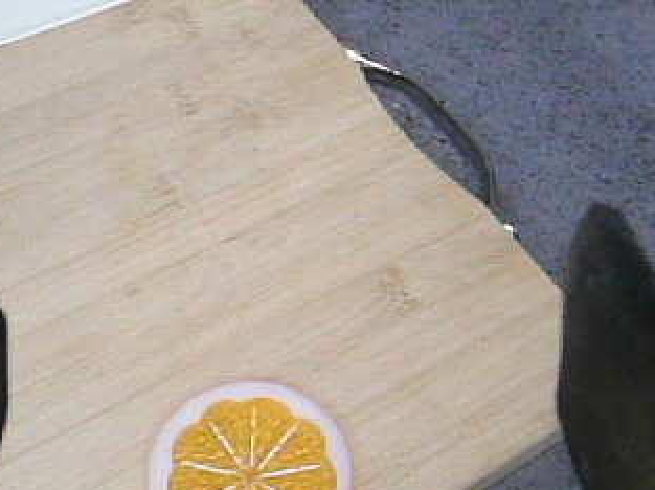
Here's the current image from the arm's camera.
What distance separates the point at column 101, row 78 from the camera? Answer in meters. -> Maybe 0.399 m.
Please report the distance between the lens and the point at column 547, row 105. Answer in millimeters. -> The depth is 416 mm.
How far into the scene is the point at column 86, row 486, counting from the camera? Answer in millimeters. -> Its depth is about 307 mm.
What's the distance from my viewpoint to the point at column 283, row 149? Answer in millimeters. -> Looks like 382 mm.
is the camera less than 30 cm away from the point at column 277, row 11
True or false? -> False.
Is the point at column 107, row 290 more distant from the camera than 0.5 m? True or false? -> False.
